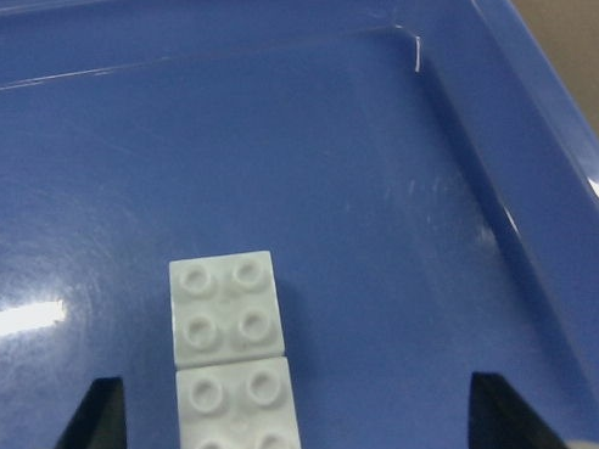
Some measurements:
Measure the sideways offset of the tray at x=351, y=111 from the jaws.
Right by 2.8 cm
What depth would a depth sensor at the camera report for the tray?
Around 23.1 cm
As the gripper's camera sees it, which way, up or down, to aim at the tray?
Up
